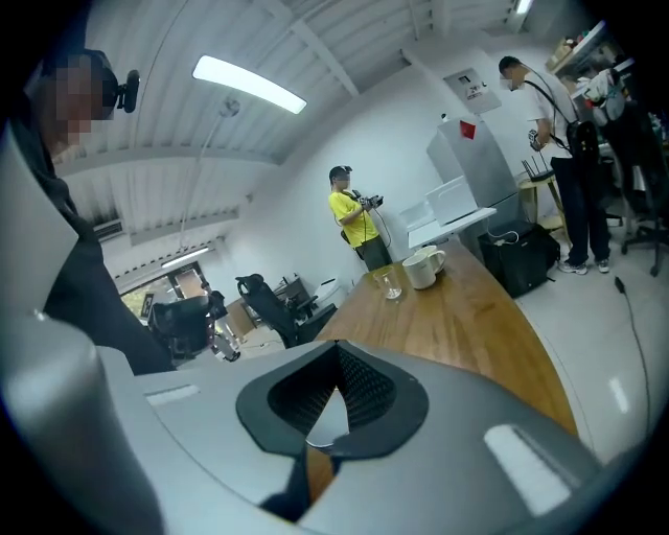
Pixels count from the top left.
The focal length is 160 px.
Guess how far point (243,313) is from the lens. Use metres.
3.817m
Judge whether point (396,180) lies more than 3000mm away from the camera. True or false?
false
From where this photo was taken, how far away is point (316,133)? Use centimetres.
199.0cm
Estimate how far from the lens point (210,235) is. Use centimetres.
360.2cm
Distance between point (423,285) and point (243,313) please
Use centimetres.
459.5cm
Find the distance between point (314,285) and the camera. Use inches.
119.7in
